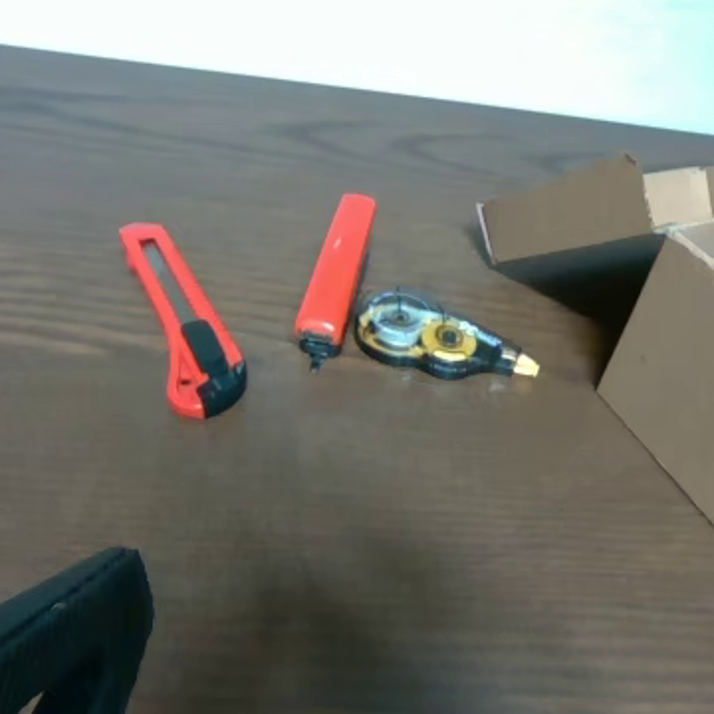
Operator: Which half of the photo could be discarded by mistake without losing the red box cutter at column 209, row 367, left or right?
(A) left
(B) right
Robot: B
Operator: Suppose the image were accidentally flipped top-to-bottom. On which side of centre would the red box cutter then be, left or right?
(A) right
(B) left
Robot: B
